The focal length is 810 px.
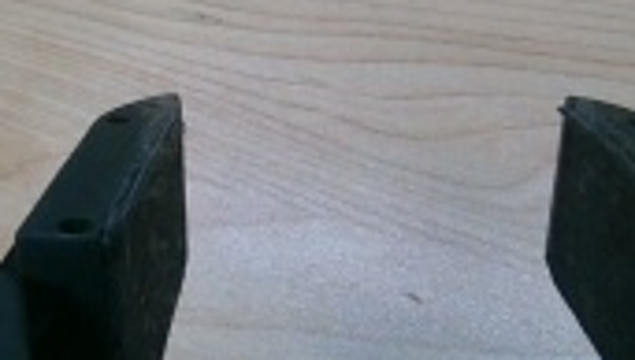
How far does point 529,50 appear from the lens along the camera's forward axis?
169mm

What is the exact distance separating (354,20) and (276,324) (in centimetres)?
7.1

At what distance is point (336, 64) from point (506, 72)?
0.036 metres

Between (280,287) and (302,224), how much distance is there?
13 mm

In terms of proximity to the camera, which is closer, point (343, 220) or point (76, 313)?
point (76, 313)

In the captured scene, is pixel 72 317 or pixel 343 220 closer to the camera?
pixel 72 317

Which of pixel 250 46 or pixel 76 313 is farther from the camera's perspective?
pixel 250 46

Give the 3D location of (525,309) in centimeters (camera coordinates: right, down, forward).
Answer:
(3.6, 2.2, 14.1)

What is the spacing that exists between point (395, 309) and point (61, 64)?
9.4 cm

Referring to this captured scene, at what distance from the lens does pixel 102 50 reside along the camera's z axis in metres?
0.181

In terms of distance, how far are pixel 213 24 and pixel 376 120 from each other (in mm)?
46

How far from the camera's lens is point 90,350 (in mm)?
75

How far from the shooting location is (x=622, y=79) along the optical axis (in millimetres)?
163

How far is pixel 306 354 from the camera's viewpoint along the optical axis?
141 millimetres

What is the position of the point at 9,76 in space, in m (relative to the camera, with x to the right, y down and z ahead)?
(-0.070, -0.024, 0.180)

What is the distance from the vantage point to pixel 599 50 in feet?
0.549

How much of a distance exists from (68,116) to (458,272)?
88 millimetres

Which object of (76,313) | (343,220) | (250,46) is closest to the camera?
(76,313)

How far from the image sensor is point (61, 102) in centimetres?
17.5

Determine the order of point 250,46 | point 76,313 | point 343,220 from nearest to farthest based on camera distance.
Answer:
1. point 76,313
2. point 343,220
3. point 250,46

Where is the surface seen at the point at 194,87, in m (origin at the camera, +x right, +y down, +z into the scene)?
(-0.026, -0.020, 0.173)

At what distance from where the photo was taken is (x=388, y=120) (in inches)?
6.45

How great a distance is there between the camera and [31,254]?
0.073 m
